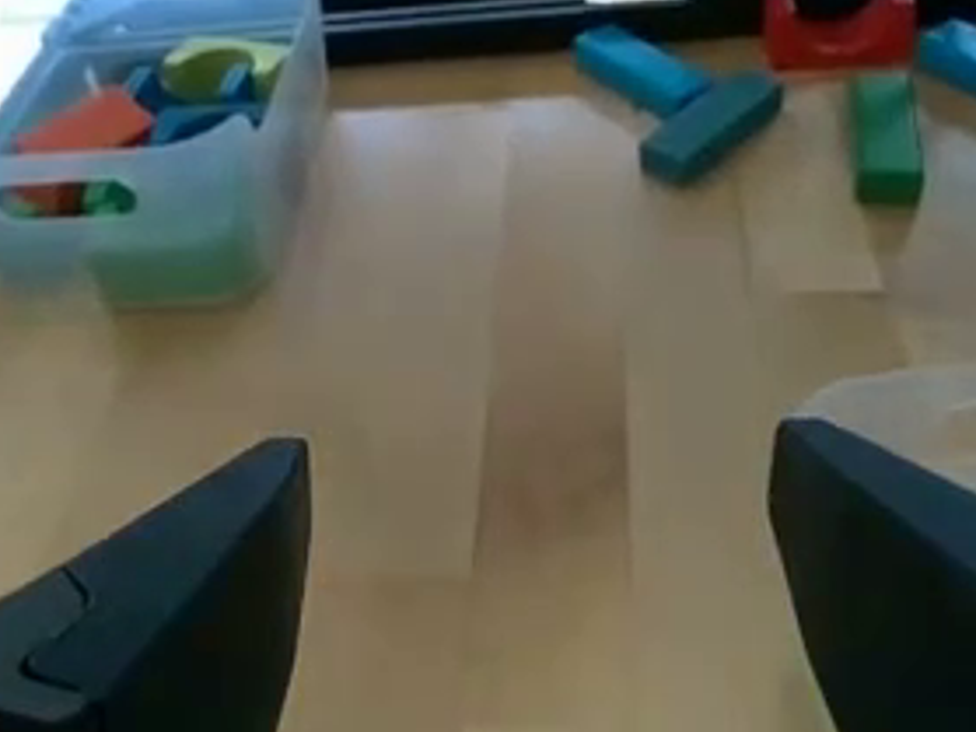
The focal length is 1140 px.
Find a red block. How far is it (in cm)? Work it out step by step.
Position in the image: (865, 40)
Opposite edges: (763, 29), (913, 20)
Apparent size = sqrt((913 - 763)**2 + (29 - 20)**2) = 150 px
Real size ~ 6.5 cm
Distance from the camera = focal length * real size / apparent size = 1140 * 6.5 / 150 = 49.4 cm
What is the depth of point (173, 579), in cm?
7.1
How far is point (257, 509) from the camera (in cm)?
8.2
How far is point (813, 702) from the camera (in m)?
0.296
